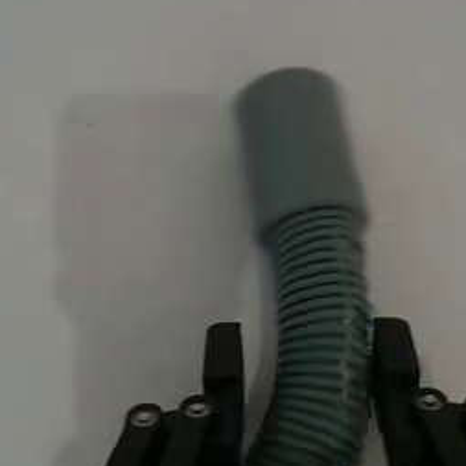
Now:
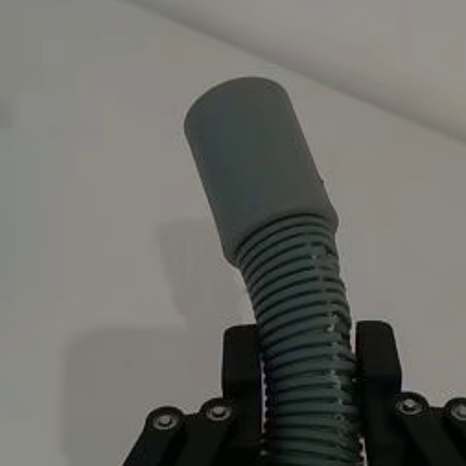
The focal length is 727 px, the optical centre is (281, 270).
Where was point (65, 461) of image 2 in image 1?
[7, 254]
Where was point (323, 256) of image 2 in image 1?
moved
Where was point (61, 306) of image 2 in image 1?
out of view
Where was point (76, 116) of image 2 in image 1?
out of view
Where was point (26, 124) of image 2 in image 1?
out of view
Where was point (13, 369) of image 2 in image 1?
out of view
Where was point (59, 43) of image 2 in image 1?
out of view
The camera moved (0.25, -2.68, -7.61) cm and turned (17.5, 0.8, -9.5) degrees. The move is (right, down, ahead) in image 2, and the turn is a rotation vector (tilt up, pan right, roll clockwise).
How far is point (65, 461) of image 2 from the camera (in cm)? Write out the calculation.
Same point in image 1: (7, 254)
Lens distortion: small
Corrected for the turn = (7, 254) rotated by (-17.5, -0.8, 9.5) degrees = (-26, 432)
Shift in x = -26 − 65 = -91 px
Pixels from centre = -26 − 281 = -307 px
Depth = (focal length × move right − pixels from centre × move ahead) ÷ shift = (727 × 0.25 − (-307) × (-7.61)) ÷ (-91) = (181.75 − 2336.27) ÷ (-91) = -2154.52 ÷ (-91) = 23.7 cm
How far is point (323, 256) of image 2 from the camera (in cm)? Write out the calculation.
Same point in image 1: it moved, so can't triangulate
Depth by eye ≈ 16.7 cm
